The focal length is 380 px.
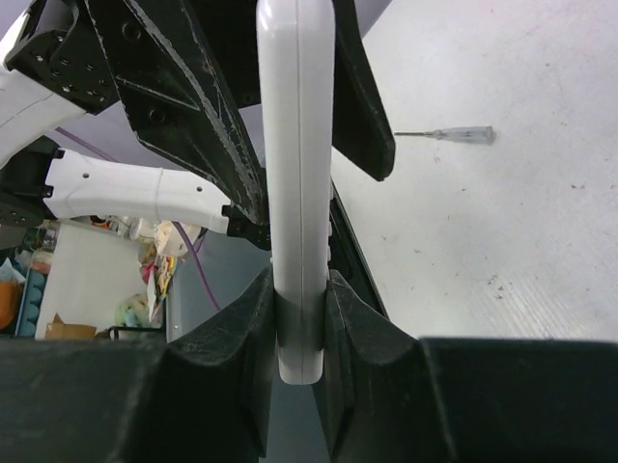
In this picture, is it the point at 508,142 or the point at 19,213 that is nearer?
the point at 508,142

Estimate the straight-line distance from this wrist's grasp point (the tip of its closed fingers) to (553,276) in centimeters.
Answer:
24.9

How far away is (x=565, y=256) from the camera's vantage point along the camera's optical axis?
296 millimetres

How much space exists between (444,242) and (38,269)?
2.75m

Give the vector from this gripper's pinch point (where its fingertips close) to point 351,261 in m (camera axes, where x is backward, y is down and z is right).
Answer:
(-0.331, 0.021, 0.060)

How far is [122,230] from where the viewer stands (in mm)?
2726

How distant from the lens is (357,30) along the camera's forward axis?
4.78 inches

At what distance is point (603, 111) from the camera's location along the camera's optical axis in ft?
0.99

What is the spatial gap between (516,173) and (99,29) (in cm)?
34.0

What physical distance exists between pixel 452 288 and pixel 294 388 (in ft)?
0.85

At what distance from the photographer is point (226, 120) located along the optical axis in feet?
0.35

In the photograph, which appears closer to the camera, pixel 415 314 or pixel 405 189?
pixel 415 314

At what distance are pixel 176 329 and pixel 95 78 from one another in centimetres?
73.2

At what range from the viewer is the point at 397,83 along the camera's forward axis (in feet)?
1.64

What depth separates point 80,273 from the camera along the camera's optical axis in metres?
2.46

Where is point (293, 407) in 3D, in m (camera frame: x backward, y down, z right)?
(-0.496, 0.233, -0.018)

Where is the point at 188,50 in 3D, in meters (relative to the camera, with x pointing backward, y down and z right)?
(-0.105, -0.050, -0.033)

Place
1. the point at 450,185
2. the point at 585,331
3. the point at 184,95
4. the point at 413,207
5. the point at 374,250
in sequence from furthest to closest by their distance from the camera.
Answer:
the point at 374,250 → the point at 413,207 → the point at 450,185 → the point at 585,331 → the point at 184,95

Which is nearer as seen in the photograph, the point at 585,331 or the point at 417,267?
the point at 585,331

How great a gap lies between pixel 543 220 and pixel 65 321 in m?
2.55

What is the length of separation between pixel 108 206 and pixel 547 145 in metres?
0.44

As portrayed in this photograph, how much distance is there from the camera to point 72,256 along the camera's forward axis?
8.233 feet

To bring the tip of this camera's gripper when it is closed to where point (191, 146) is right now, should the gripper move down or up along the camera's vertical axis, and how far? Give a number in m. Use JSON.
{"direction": "up", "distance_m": 0.049}

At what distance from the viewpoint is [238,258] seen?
0.73 m

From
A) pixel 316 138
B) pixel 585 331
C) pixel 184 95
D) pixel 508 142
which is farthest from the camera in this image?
pixel 508 142

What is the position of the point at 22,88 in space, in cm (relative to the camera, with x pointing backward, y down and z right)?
(-25.0, -9.4, -18.9)

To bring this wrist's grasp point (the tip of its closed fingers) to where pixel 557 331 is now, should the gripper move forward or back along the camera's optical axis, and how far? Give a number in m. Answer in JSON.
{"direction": "forward", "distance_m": 0.137}
